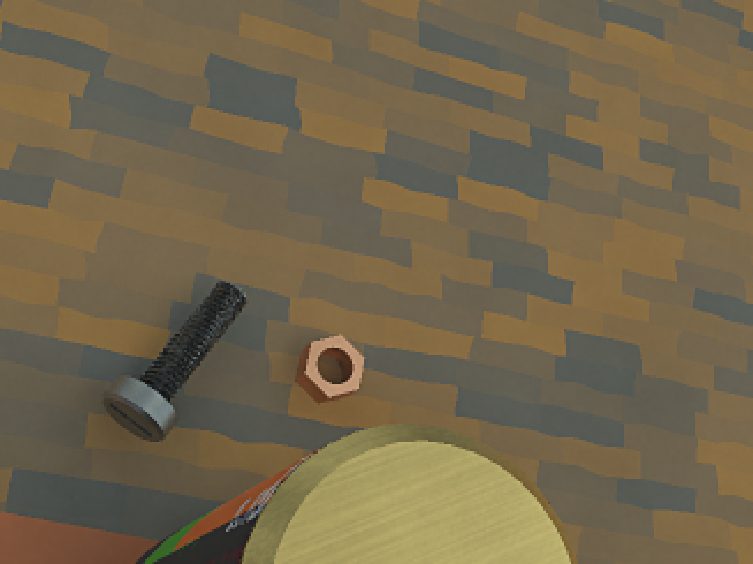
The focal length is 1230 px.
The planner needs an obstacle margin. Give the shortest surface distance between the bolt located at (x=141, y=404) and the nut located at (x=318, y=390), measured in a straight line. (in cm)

About 2.1 centimetres.

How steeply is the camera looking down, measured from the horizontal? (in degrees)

About 60 deg.

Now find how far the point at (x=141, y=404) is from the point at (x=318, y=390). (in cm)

About 5.3 centimetres.

